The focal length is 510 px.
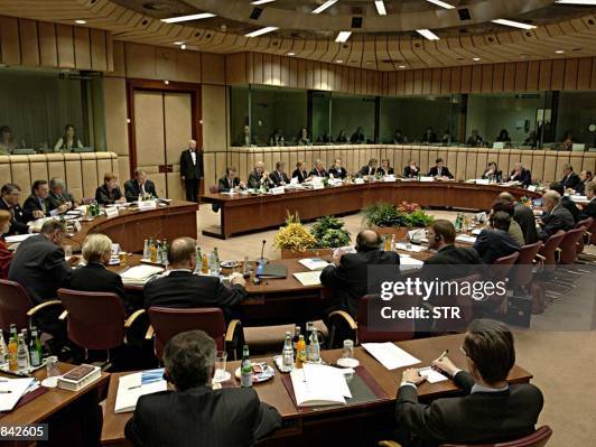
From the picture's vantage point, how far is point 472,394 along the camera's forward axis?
2044 millimetres

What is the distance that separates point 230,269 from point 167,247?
0.74 meters

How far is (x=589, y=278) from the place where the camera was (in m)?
6.83

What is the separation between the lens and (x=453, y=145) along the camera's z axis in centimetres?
1445

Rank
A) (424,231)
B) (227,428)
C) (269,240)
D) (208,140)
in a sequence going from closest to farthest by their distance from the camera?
(227,428) < (424,231) < (269,240) < (208,140)

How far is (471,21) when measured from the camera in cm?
891

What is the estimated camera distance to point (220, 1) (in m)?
8.38

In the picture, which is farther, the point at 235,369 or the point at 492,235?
the point at 492,235

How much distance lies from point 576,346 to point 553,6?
557 centimetres

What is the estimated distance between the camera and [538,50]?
10.8 meters

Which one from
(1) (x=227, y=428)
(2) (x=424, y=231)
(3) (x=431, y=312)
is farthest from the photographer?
(2) (x=424, y=231)

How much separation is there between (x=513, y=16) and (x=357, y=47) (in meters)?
3.59

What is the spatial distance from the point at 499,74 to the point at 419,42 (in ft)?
13.3

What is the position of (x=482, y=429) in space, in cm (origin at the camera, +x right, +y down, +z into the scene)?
(72, 80, 197)

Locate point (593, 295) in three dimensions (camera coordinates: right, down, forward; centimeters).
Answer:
(363, 88, 620)

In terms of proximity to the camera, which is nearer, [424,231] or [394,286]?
[394,286]

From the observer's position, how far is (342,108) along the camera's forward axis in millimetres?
15052

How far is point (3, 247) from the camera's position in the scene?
4.51m

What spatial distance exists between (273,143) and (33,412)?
11.3 meters

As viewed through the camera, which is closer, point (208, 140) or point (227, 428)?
point (227, 428)

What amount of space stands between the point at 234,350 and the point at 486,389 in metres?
2.09

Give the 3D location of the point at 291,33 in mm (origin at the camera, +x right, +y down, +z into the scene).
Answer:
(-123, -3808, 10159)

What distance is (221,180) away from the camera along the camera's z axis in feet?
31.5
